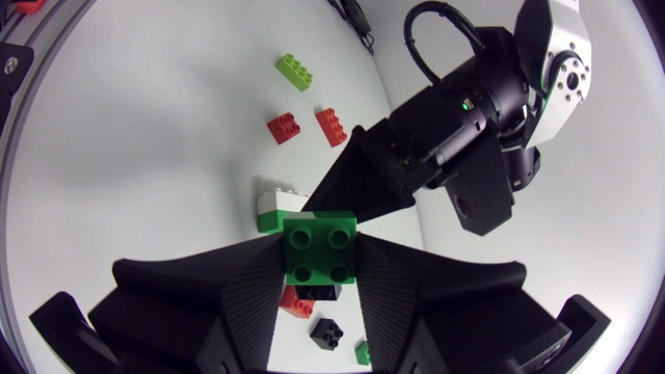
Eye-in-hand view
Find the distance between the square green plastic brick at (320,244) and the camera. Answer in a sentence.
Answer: It's roughly 3.9 inches from the lens.
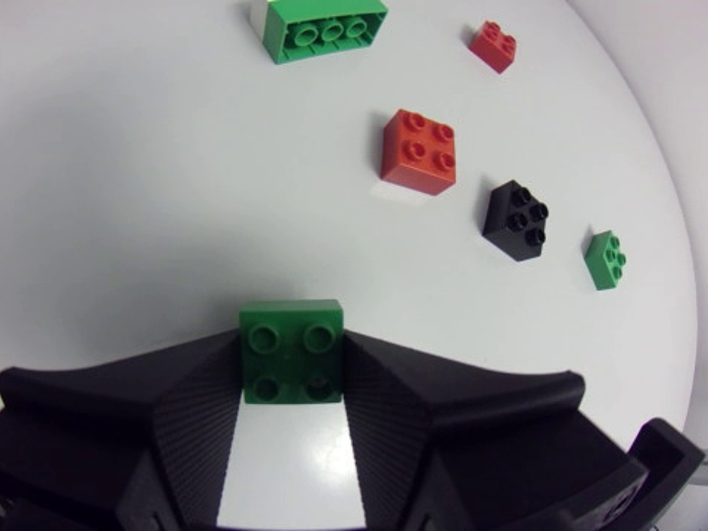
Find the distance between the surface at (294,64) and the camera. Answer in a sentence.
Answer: It's roughly 6.0 inches from the lens.
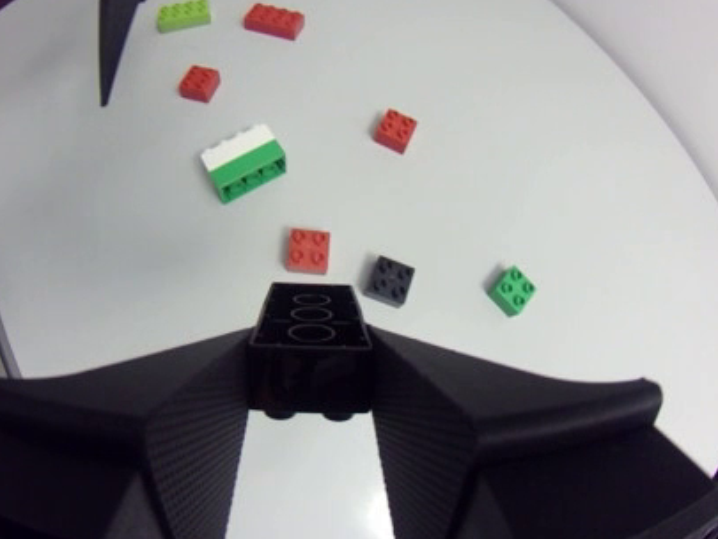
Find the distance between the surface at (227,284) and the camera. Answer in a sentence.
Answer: It's roughly 12.4 inches from the lens.
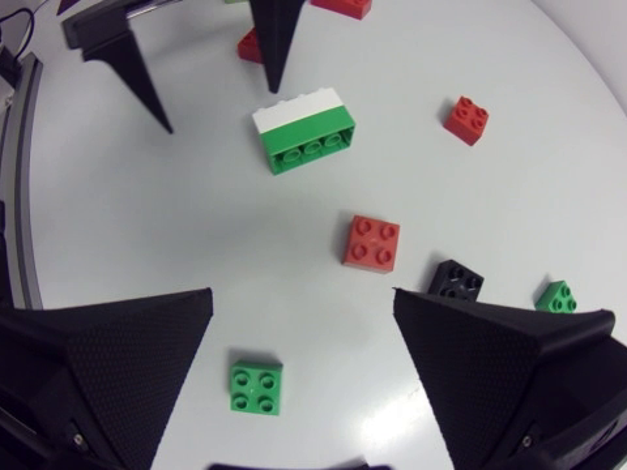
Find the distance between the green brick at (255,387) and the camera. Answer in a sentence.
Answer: It's roughly 6.5 inches from the lens.
